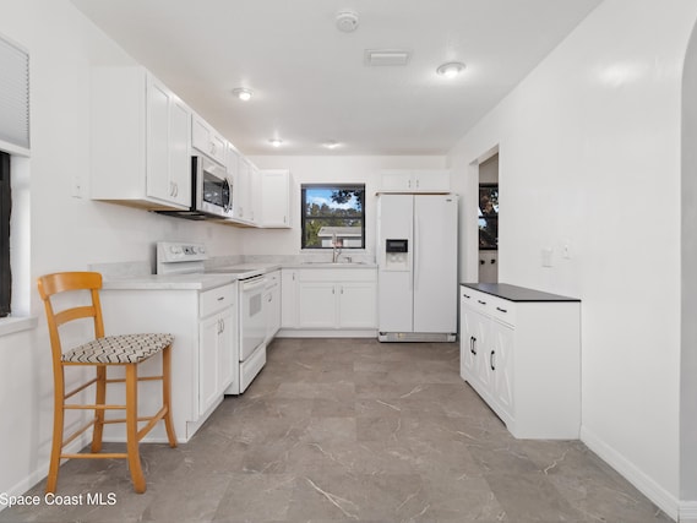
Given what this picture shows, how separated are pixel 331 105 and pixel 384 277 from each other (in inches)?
81.8

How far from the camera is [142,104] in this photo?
2093mm

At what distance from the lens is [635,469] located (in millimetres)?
1757

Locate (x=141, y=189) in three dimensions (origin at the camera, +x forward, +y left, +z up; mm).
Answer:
(2095, 1238, 432)

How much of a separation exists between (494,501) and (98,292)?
235cm

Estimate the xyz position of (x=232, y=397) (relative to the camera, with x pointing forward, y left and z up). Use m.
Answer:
(2.75, 0.91, -1.06)

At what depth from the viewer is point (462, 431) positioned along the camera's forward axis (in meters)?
2.25

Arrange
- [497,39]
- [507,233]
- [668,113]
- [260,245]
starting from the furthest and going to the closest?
[260,245] > [507,233] > [497,39] > [668,113]

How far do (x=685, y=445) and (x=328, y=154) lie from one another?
4.55 meters

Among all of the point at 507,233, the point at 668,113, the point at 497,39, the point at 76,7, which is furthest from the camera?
the point at 507,233

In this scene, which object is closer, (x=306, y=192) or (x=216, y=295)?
(x=216, y=295)

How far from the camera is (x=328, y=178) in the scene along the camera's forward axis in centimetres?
512

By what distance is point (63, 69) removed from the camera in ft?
6.29

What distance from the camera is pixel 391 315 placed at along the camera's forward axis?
173 inches

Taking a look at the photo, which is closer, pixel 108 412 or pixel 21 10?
pixel 21 10

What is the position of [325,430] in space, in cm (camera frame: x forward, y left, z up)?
(224, 15, -107)

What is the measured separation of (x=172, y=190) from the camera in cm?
238

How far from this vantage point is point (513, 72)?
279 cm

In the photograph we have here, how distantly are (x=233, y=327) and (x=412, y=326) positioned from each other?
2.39 metres

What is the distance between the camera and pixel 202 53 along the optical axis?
2449 mm

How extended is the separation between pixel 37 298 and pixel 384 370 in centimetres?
265

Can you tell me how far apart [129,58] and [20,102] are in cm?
105
